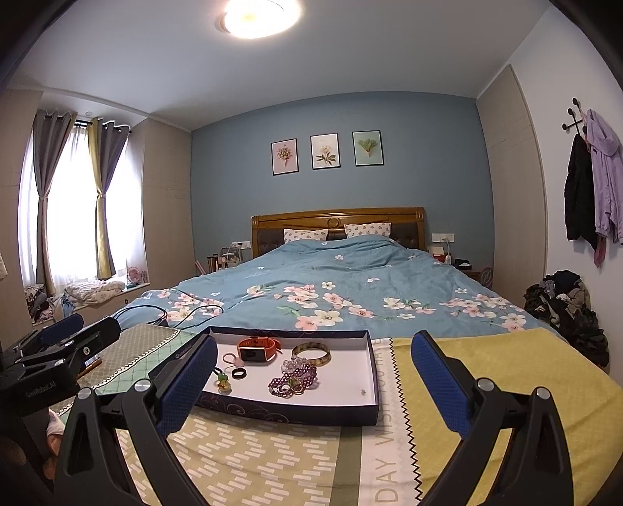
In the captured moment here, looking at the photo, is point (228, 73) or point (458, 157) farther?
point (458, 157)

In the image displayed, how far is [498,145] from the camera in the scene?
5.320 ft

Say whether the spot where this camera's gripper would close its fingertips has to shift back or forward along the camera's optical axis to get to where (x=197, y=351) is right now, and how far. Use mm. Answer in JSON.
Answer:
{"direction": "back", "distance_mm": 42}

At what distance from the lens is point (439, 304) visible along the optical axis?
31.46 inches

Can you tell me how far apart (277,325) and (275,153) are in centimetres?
235.3

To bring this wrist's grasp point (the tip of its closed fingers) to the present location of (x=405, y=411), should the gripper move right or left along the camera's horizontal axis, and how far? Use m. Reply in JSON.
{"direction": "right", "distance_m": 0.104}

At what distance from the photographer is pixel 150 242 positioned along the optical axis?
2159 millimetres

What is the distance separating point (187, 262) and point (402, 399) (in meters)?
3.071

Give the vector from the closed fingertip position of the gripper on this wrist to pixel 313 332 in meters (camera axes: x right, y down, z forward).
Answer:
(0.000, 0.070, 0.271)

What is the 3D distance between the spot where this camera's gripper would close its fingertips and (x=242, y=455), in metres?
0.168

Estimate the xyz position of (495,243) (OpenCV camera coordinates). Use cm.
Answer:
(197.3, -28.9, 203.1)

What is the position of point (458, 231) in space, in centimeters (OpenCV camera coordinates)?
(152.4, -40.6, 215.3)

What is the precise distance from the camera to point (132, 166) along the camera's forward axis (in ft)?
6.422

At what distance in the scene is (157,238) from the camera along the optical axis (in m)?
2.258

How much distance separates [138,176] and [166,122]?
832mm

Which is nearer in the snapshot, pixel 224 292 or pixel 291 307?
pixel 291 307

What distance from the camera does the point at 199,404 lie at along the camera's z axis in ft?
0.784

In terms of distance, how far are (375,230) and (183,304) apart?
5.604 feet

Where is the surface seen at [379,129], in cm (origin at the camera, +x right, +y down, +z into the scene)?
(70.6, -148.3, 214.7)

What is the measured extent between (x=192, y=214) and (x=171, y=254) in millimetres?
655

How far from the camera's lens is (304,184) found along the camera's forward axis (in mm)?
2439

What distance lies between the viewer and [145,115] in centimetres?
177.4

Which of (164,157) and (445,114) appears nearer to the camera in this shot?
(445,114)

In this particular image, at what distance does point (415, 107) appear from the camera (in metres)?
1.997

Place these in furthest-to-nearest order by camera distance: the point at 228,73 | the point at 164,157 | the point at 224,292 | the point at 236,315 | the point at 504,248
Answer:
1. the point at 164,157
2. the point at 504,248
3. the point at 228,73
4. the point at 224,292
5. the point at 236,315

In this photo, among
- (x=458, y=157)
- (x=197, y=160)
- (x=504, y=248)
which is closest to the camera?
(x=504, y=248)

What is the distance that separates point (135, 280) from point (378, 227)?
2598 millimetres
